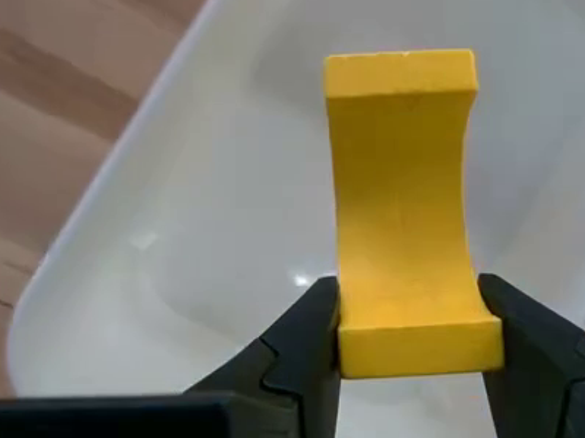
Relative to the camera, the yellow block @ (405, 208) sits at a depth of 9 cm.
Measured from the camera, the spot at pixel (581, 237) is 18 cm away.
The camera sees the spot at pixel (119, 88) at a depth of 17 cm.
The camera depth at the spot at pixel (51, 248) is 17 cm.
The camera sees the spot at pixel (53, 73) at a depth of 17 cm.
The estimated depth of the spot at pixel (185, 10) from the camera is 17 cm.
The estimated depth of the spot at pixel (555, 75) from the camera is 18 cm.
